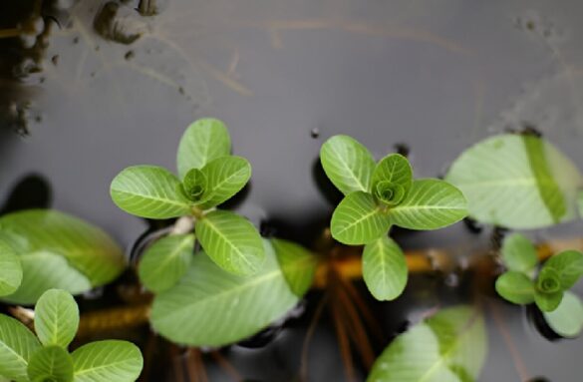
* **the wet leaf @ 223,302 distance from pixel 492,3:** 0.15 m
* **distance pixel 73,7 to pixel 99,166:** 0.06 m
* **depth reading for the wet leaf @ 223,302:** 0.36 m
